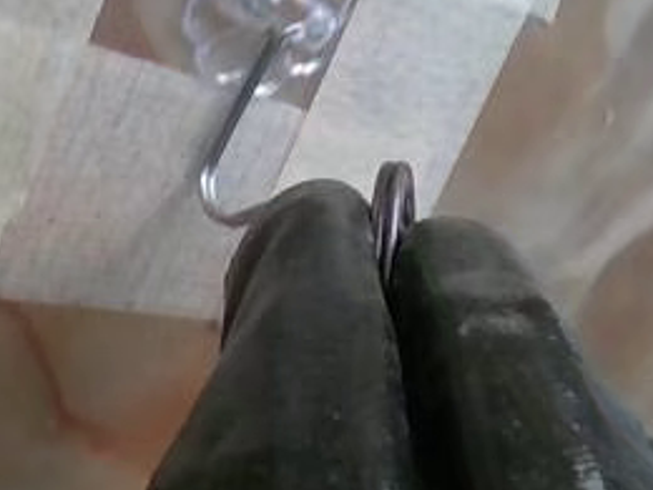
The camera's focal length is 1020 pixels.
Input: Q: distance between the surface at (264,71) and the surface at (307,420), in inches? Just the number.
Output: 2.9
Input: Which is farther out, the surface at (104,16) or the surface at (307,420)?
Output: surface at (104,16)
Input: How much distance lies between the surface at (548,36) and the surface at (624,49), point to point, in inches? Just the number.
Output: 0.8
